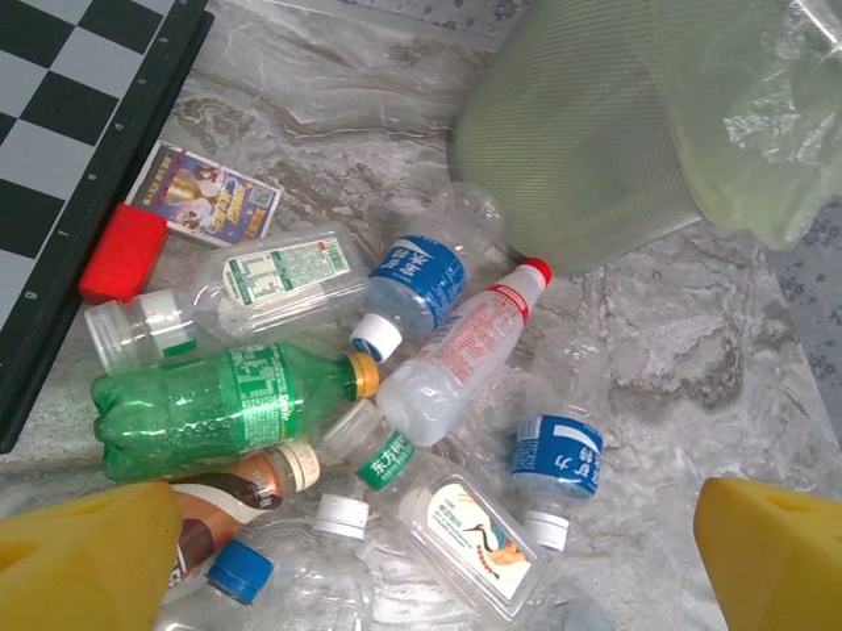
I need the image direction: is the green bottle at (234, 401) up or down from the red block at (126, 253) in this shot?
A: down B: up
Answer: A
Which direction, right or left, would a robot push the green bottle at (234, 401) to get it to the chessboard at (92, 69)?
A: right B: left
Answer: B
Vertically in the image, from the green bottle at (234, 401) to the chessboard at (92, 69): up or down?
A: up B: down
Answer: A
Is the width of the green bottle at (234, 401) under 8 cm?
A: Yes B: No
Answer: A
